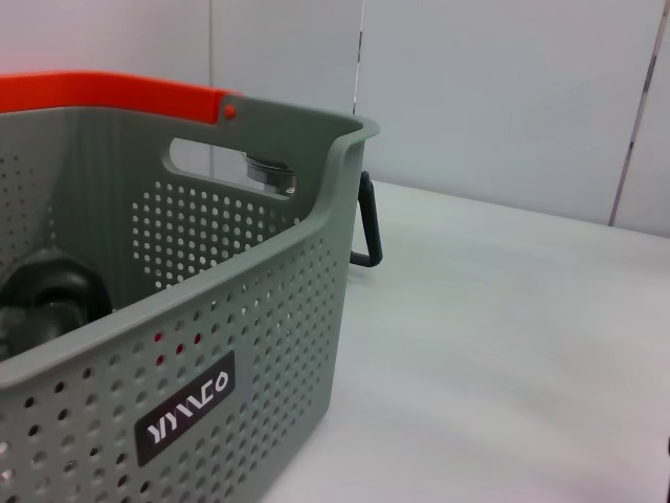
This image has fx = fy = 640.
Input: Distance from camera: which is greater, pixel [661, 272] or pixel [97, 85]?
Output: Pixel [661, 272].
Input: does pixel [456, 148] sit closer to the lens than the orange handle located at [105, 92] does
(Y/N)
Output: N.
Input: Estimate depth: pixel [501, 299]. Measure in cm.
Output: About 60.9 centimeters.
